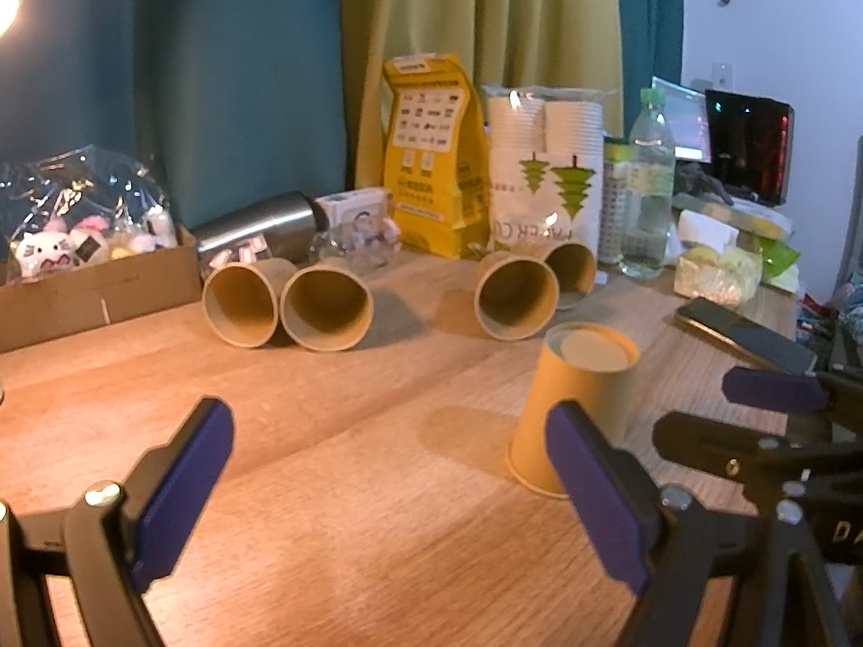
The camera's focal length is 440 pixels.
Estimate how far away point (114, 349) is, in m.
0.35
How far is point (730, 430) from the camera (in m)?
0.11
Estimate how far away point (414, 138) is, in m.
0.57
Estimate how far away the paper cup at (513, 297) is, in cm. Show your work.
Actual size ≈ 7.6 cm
Opposite edges: (475, 289), (556, 306)
Apparent size = sqrt((556 - 475)^2 + (306 - 289)^2) = 83 px
Depth = focal length * actual size / apparent size = 440 * 7.6 / 83 = 40.3 cm
